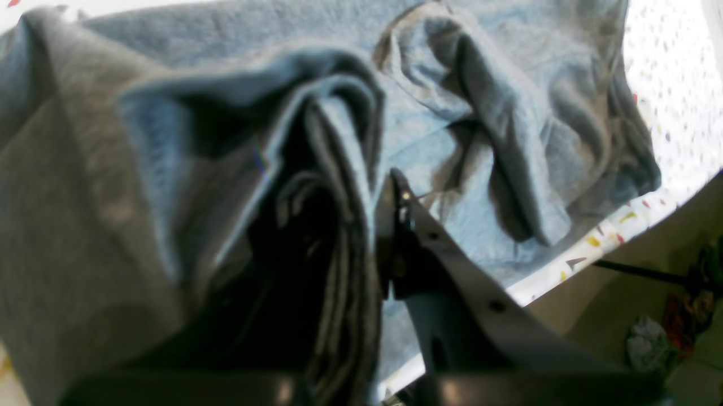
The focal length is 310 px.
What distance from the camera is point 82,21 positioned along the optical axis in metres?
0.13

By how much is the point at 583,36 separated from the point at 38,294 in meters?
0.35

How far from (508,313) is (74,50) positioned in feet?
0.55

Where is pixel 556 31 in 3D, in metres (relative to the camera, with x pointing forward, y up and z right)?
(0.226, 0.131, 0.140)

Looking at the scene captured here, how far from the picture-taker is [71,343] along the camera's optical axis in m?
0.12

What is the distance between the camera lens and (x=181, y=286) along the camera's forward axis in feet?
0.40

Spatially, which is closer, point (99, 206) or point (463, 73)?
point (99, 206)

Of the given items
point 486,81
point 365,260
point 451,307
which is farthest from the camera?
point 486,81

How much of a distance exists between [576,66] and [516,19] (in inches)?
2.17

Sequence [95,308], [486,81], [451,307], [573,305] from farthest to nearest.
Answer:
[573,305] > [486,81] > [95,308] > [451,307]

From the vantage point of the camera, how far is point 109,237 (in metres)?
0.12

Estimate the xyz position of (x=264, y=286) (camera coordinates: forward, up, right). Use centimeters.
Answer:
(6.9, -1.8, -2.3)

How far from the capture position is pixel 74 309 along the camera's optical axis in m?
0.12

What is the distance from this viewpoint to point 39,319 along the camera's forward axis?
11.5 cm

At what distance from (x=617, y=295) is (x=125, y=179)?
82.09 inches

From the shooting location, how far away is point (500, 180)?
20.9 centimetres

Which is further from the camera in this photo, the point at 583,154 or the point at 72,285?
the point at 583,154

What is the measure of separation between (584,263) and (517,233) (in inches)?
3.70

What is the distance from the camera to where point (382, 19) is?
178 millimetres

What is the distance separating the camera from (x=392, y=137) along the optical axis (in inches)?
6.91

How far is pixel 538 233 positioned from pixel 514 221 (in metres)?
0.02

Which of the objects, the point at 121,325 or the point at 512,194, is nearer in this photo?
the point at 121,325

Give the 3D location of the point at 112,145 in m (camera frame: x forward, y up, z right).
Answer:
(0.114, 0.023, -0.095)
